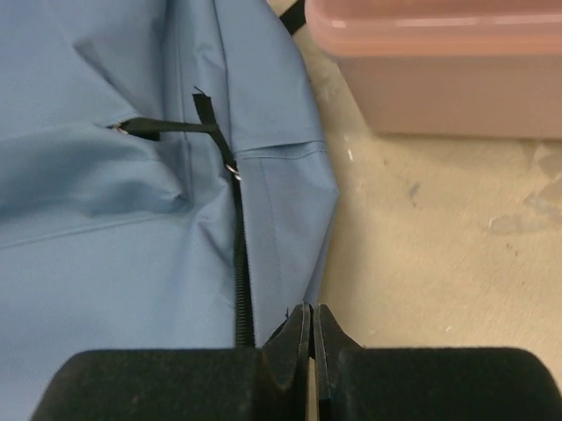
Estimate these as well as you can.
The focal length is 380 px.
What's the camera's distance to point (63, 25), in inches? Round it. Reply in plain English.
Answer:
From the viewpoint of this photo, point (63, 25) is 10in away.
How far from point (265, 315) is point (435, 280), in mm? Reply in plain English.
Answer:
distance from point (435, 280) to point (265, 315) is roughly 112mm
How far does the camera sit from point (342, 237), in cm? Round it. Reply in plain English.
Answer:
The z-distance from the camera to point (342, 237) is 26cm.
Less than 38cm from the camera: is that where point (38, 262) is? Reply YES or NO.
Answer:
YES
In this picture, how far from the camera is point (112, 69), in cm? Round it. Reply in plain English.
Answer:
In this image, the depth of point (112, 69) is roughly 24cm.
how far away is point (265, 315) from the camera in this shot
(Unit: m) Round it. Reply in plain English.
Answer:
From the viewpoint of this photo, point (265, 315) is 0.19m away.
